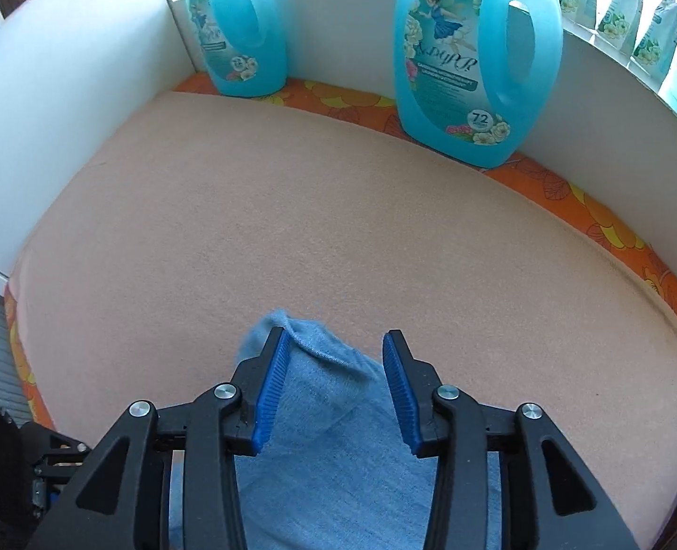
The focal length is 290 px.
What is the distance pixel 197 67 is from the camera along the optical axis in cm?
44.6

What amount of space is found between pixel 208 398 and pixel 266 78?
1.380 ft

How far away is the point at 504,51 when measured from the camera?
15.9cm

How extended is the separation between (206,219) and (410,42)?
0.260 metres

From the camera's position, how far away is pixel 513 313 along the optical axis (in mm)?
205

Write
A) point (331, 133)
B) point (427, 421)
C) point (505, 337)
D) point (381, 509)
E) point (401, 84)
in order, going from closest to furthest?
point (427, 421)
point (381, 509)
point (505, 337)
point (401, 84)
point (331, 133)

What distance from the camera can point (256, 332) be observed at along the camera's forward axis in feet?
0.688

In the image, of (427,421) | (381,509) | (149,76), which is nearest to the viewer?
(427,421)

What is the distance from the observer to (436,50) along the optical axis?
0.189 m

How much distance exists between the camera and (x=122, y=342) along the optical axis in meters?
0.213

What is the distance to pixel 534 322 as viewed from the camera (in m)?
0.200

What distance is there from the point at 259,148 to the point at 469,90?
0.229m

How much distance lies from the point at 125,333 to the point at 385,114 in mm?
371

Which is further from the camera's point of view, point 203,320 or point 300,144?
point 300,144

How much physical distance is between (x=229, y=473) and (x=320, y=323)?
16.1 cm

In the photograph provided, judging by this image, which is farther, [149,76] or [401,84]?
[149,76]

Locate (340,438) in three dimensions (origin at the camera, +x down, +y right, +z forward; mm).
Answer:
(110, 2, 173)

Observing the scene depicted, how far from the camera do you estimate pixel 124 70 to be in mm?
334

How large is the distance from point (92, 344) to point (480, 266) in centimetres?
37.9

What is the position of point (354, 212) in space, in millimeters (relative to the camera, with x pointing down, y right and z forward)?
(-55, 14, 252)

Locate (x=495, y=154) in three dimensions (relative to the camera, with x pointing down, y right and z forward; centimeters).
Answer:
(-12.5, 16.5, 25.5)

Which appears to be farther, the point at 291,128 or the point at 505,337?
the point at 291,128

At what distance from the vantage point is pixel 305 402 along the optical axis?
0.595 feet
